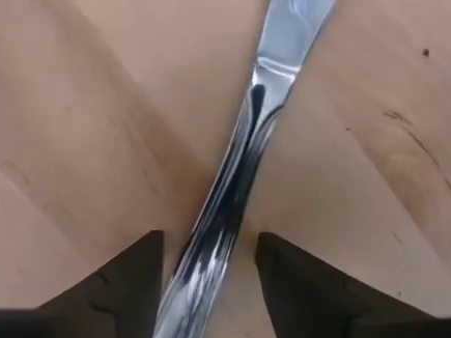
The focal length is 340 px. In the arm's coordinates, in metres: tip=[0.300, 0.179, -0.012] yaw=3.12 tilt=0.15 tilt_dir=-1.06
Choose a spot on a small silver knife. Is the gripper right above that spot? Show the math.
Small silver knife: at (246, 155)
Going straight down, the gripper lands at: (218, 244)
Error right in the picture: about 0.007 m
Error up in the picture: about 0.029 m
Picture right, in the arm's axes = (cos(yaw), sin(yaw)) = (cos(3.12), sin(3.12)) = (-1.000, 0.022)
Picture up, in the arm's axes = (-sin(yaw), cos(yaw)) = (-0.022, -1.000)
Move = error right * picture right + error up * picture up = 0.007 * (-1.000, 0.022) + 0.029 * (-0.022, -1.000) = (-0.008, -0.029) m
Goal = tip + move = (0.300, 0.179) + (-0.008, -0.029) = (0.292, 0.150) m
Distance to move = sqrt((-0.008)^2 + (-0.029)^2) = 0.030 m
Lined up (within 0.02 m)? 0.030 >= 0.02, so no
